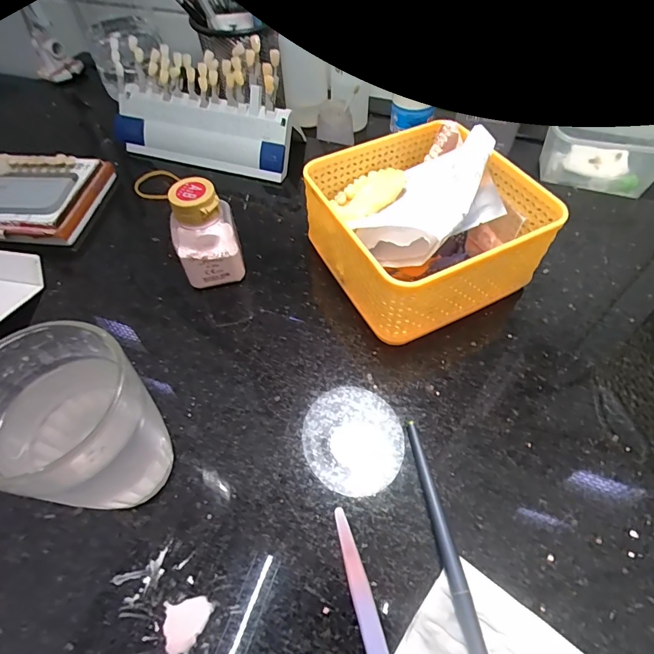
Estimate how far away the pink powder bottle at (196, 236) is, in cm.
28.3
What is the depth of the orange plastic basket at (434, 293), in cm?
29.0
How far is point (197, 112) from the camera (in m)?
0.367
